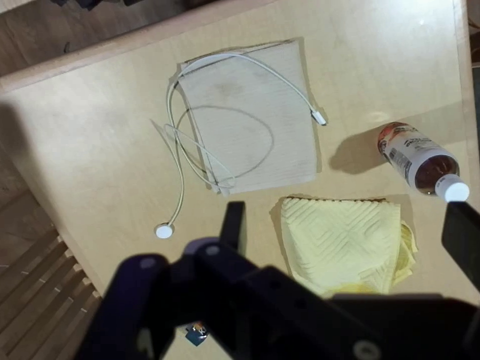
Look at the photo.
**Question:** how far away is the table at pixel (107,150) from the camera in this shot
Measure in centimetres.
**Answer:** ~60.1 cm.

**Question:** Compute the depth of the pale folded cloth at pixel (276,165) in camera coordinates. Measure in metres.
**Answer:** ~0.609 m.

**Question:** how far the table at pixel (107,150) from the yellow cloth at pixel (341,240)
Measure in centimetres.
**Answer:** ~42.0 cm.

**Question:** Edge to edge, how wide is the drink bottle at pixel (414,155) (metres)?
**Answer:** ~0.066 m.

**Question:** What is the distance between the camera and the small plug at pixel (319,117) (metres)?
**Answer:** ~0.581 m.

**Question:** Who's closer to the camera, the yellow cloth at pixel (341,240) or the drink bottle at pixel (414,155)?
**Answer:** The drink bottle.

